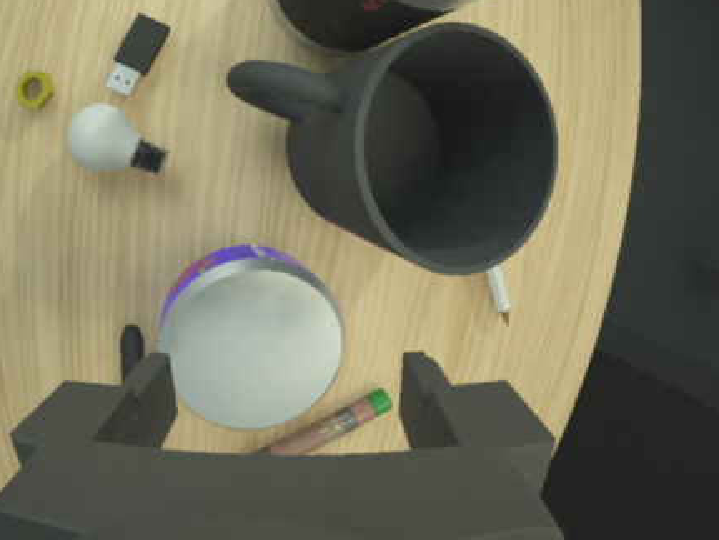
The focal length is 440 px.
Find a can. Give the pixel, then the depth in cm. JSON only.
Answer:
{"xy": [252, 337], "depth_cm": 17.8}

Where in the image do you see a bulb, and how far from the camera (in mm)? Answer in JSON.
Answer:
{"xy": [110, 142], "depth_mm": 143}

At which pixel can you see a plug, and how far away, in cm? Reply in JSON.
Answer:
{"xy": [130, 349], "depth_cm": 18.0}

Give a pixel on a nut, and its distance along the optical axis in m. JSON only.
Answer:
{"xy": [25, 84], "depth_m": 0.137}

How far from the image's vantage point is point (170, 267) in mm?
190

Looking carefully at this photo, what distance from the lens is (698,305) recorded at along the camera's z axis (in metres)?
2.11

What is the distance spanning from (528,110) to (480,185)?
0.148 ft

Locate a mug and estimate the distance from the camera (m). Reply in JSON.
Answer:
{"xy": [423, 144], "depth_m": 0.220}

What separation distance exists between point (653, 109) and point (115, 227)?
203.5 cm

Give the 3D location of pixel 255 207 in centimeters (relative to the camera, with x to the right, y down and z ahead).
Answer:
(-4.9, -2.9, 19.9)

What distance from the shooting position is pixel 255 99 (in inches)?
6.16

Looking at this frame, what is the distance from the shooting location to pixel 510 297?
0.28m

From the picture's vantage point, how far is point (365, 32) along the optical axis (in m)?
0.15

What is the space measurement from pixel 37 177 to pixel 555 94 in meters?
0.30

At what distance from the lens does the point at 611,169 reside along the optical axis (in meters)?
0.29

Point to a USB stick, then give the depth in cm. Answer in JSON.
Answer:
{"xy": [137, 54], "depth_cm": 15.1}

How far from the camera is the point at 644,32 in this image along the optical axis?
4.584ft

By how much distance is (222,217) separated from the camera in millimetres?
194

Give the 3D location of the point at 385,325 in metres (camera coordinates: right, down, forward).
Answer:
(0.015, 0.031, 0.244)

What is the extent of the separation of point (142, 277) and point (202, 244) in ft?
0.11
